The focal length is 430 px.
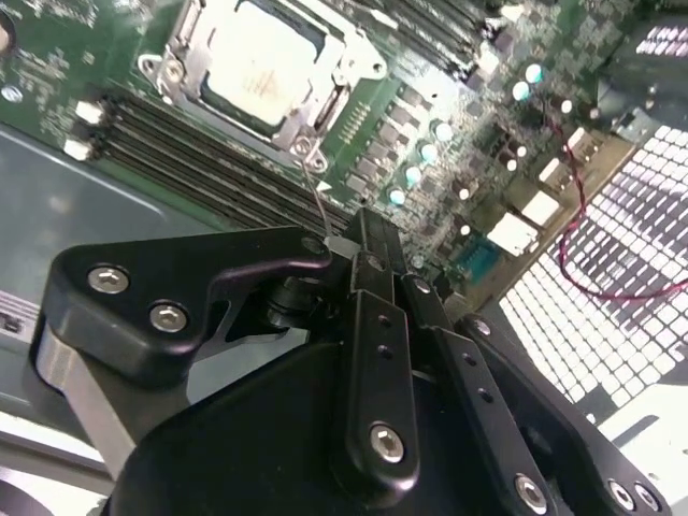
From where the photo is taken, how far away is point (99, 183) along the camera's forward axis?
0.225 metres

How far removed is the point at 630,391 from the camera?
15.0 centimetres

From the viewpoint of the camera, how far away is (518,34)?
0.203 metres

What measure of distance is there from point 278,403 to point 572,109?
22.1 cm

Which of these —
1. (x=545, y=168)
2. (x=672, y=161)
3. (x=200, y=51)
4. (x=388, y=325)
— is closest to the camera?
(x=388, y=325)

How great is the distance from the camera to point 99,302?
66 mm

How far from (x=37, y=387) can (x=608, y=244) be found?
0.676ft

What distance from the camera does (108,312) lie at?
2.59 inches

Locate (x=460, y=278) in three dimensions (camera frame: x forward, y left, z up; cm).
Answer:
(26.5, -7.4, -1.4)

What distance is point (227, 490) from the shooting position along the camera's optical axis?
0.054 metres

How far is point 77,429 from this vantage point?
77mm

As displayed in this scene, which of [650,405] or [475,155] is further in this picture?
[475,155]

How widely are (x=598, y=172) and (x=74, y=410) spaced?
0.752 feet

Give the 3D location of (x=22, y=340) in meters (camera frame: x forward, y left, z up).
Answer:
(0.295, 0.225, -0.059)

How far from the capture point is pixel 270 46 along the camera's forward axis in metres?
0.196

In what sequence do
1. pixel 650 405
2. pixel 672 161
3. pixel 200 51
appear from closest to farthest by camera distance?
pixel 650 405 < pixel 672 161 < pixel 200 51

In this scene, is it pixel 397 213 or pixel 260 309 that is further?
pixel 397 213

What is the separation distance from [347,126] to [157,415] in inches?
7.22

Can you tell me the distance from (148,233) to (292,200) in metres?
0.082

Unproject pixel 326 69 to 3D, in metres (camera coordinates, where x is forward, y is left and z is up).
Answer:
(0.202, 0.008, 0.089)

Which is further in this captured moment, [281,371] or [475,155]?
[475,155]

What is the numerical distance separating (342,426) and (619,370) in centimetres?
13.9

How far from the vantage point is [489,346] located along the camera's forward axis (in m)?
0.108
